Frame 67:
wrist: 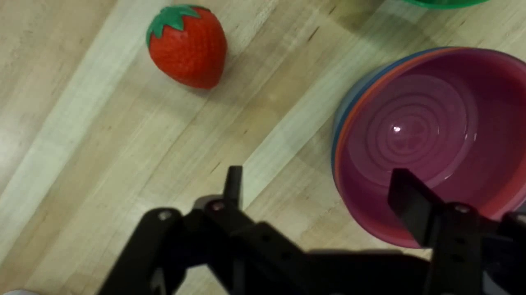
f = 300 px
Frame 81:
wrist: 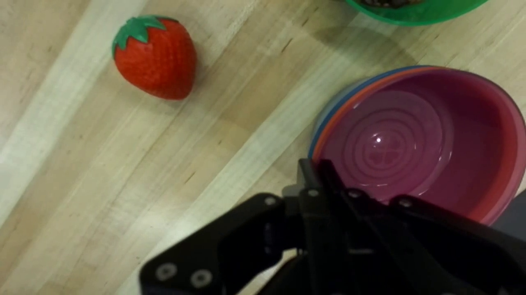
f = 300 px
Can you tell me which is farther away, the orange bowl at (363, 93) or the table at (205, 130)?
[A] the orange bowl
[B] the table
B
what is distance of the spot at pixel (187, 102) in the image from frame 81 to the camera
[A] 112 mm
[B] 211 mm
B
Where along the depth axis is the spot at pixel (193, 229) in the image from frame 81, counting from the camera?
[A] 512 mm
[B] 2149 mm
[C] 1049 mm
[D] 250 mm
D
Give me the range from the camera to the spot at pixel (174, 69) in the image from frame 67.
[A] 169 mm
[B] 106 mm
A
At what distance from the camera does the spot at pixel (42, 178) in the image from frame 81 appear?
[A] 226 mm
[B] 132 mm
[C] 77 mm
A
